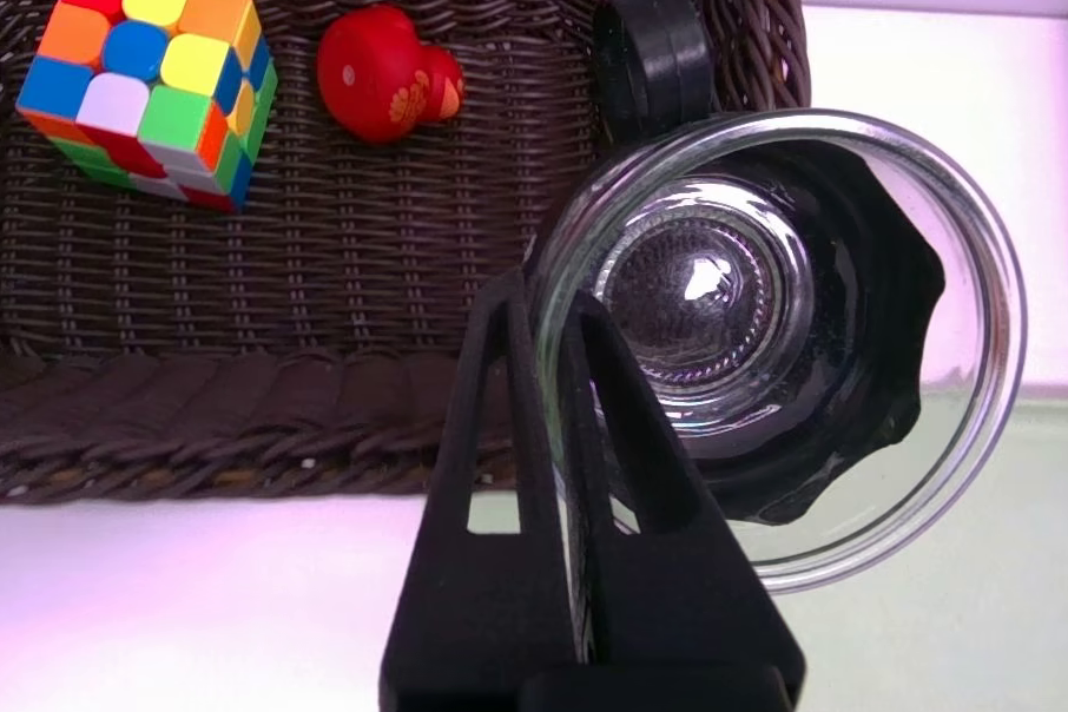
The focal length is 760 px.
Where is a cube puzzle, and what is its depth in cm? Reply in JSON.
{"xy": [149, 91], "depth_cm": 22.7}
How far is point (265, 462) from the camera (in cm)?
18.5
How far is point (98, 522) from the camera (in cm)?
27.5
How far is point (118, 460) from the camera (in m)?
0.184
